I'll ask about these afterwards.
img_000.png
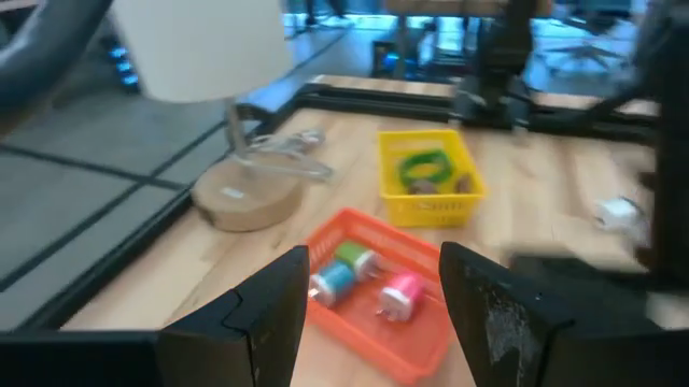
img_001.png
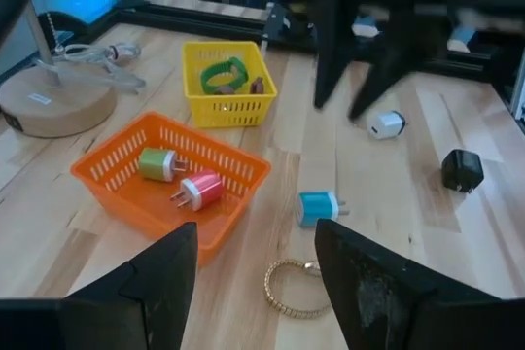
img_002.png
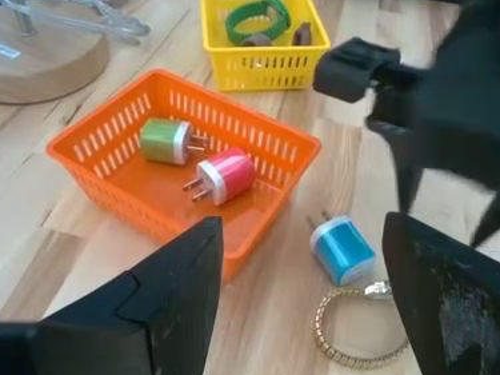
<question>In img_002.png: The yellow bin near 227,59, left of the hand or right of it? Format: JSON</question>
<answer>{"value": "left"}</answer>
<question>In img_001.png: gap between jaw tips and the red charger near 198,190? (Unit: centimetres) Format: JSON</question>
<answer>{"value_cm": 20.4}</answer>
